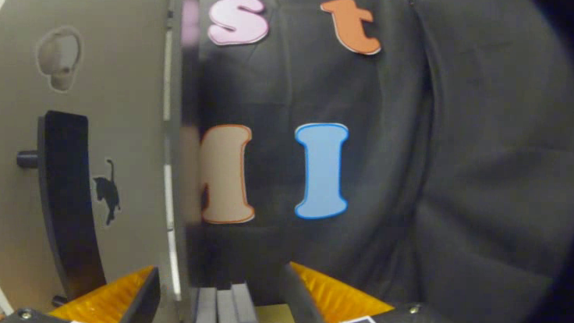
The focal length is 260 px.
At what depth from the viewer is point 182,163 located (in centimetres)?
30.1

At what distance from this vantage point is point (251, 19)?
707 millimetres

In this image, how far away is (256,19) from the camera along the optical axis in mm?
710

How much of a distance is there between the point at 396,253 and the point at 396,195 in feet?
0.851

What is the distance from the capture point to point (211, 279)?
0.721 metres

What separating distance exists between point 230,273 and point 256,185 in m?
0.348

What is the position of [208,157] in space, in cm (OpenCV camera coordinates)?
(-22.4, -1.4, 69.3)

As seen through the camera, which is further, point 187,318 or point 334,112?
point 334,112

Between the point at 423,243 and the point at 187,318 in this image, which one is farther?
the point at 423,243

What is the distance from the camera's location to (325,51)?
741 mm

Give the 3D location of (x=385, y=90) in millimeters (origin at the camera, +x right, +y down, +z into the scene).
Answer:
(342, -260, 762)

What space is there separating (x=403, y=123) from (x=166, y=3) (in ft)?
2.448

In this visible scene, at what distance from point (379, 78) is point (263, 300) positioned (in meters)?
0.935

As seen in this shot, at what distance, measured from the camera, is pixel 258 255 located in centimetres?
74.1

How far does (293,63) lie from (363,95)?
24.5 centimetres

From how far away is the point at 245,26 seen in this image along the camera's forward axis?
704 mm

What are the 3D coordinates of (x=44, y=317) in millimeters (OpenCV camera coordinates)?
(-83, 70, 40)

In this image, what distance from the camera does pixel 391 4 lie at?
2.545ft

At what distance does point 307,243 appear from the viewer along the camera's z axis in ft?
2.487

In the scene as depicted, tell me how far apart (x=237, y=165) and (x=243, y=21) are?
539mm

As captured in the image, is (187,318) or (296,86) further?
(296,86)
